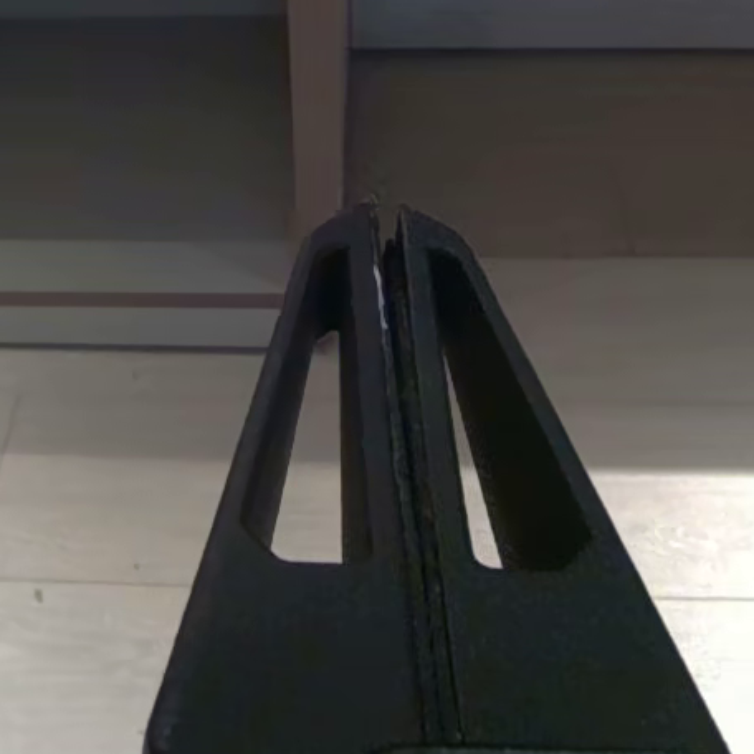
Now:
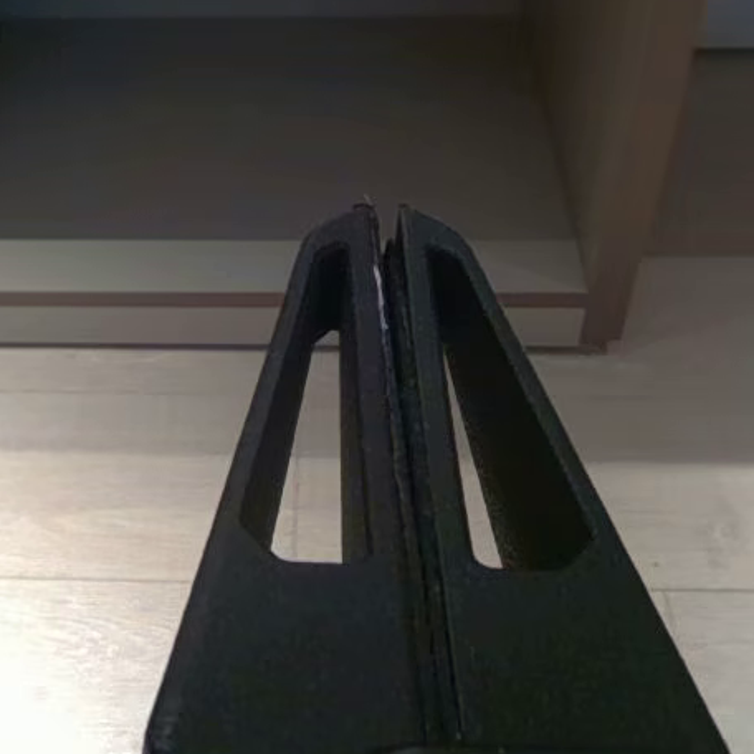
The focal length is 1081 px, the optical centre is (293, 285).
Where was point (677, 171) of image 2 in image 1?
[447, 171]
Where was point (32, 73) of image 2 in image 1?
out of view
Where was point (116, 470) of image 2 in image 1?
out of view
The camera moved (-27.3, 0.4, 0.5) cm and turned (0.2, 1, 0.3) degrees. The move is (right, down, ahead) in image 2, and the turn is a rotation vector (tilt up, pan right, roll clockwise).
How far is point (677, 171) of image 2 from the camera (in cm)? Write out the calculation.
In image 1: (447, 171)
Lens distortion: small
Corrected for the turn = (447, 171) rotated by (-0.2, -1, -0.3) degrees = (427, 174)
Shift in x = 427 - 677 = -250 px
Pixels from centre = 427 - 293 = 134 px
Depth = (focal length * move right - pixels from centre * move ahead) / shift = (1081 * (-27.3) - 134 * 0.5) / (-250) = (-29511.3 - 67) / (-250) = -29578.3 / (-250) = 118.3 cm
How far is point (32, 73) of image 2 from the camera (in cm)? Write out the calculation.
In image 1: out of view, so can't triangulate
Estimated depth ≈ 122.8 cm
